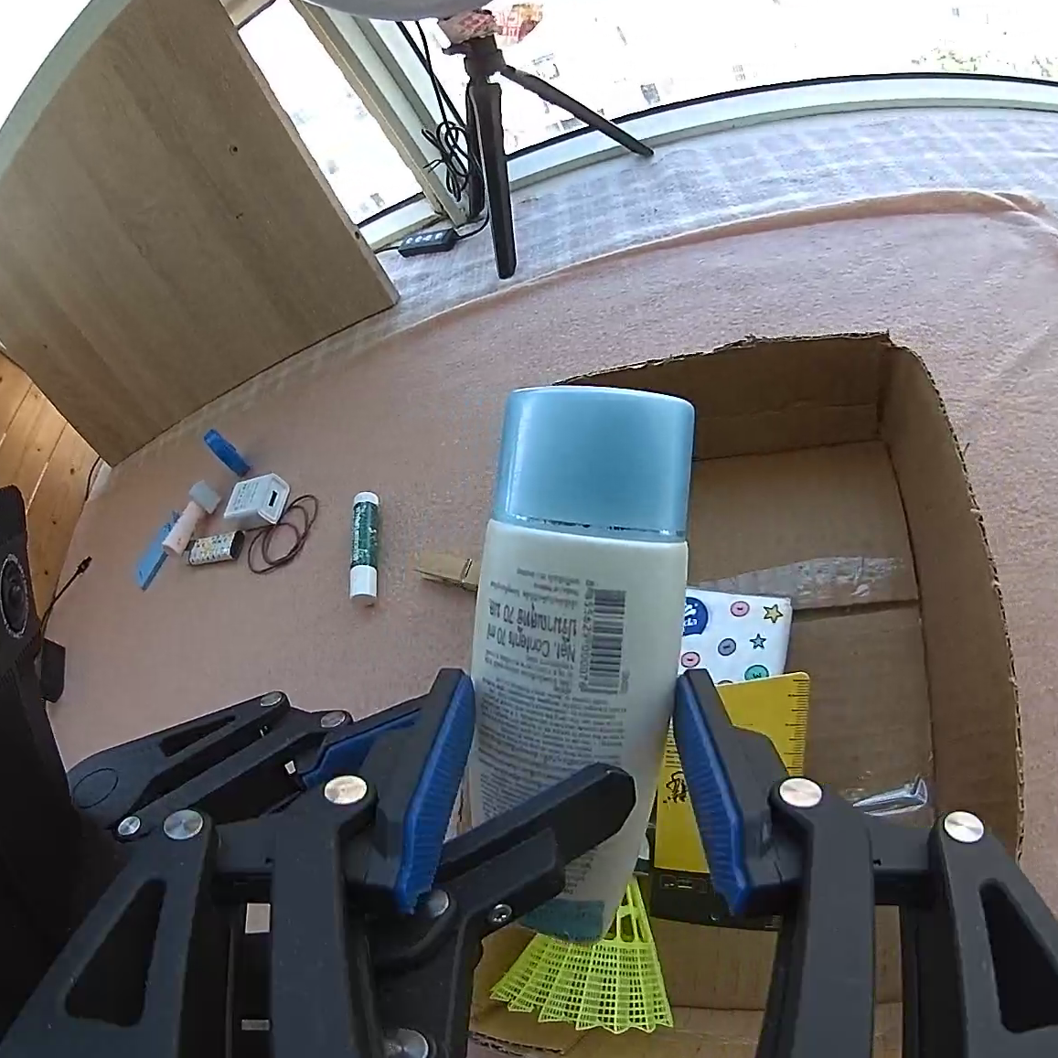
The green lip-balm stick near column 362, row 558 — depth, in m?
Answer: 0.308 m
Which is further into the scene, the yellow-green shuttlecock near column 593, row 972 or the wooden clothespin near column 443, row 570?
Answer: The wooden clothespin
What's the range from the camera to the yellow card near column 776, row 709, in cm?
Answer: 17.0 cm
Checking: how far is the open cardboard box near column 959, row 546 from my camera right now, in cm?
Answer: 15.9 cm
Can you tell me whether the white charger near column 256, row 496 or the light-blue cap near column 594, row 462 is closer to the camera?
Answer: The light-blue cap
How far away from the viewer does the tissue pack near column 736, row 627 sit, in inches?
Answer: 7.7 in
